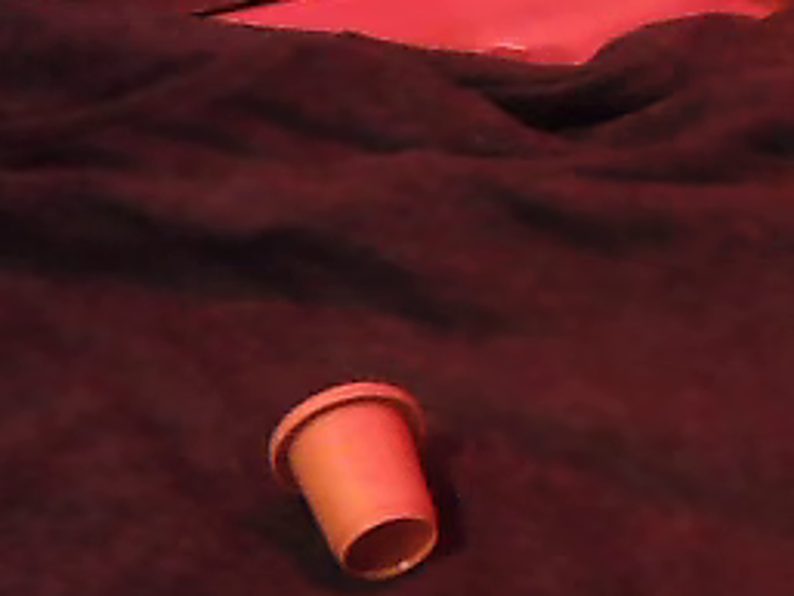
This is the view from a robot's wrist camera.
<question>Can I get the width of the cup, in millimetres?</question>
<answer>24 mm, roughly.</answer>
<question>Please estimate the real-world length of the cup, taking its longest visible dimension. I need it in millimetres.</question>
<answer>Roughly 36 mm.</answer>
